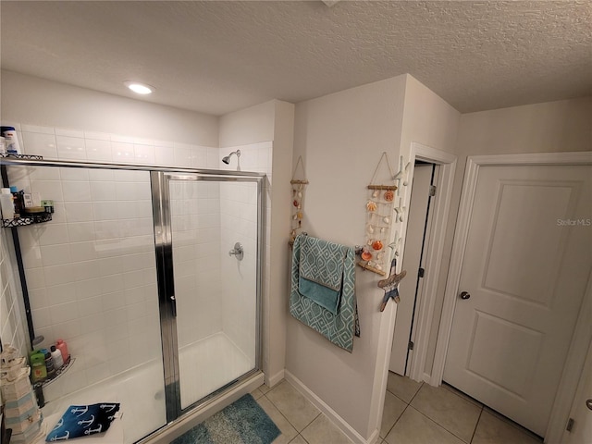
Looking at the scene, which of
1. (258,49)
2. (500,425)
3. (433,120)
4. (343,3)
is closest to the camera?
(343,3)

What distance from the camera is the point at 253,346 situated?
212 cm

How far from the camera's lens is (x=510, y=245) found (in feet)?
5.63

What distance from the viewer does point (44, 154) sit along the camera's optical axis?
1.57 meters

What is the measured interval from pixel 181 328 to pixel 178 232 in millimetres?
766

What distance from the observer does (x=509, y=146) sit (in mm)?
1654

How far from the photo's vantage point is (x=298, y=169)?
6.04 ft

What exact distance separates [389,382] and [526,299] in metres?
1.27

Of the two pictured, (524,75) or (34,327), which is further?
(34,327)

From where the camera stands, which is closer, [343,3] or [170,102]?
[343,3]

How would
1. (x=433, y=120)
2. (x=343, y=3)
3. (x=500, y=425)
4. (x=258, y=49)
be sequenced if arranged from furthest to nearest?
(x=500, y=425), (x=433, y=120), (x=258, y=49), (x=343, y=3)

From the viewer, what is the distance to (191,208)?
1994 millimetres

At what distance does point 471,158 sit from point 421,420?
6.51 feet

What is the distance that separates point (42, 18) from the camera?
89 centimetres

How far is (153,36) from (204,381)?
7.32ft

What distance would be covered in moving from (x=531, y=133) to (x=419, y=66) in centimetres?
105

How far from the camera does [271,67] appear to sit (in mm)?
1218

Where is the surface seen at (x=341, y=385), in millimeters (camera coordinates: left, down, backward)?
(-322, 1147, -1704)

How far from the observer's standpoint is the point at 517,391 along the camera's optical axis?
1771 millimetres

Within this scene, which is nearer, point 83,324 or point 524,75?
point 524,75

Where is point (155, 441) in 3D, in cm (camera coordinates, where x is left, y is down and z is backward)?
(89, 139, -153)

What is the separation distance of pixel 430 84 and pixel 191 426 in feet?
8.77

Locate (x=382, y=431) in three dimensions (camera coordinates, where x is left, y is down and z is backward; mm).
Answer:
(-611, 1481, -1714)
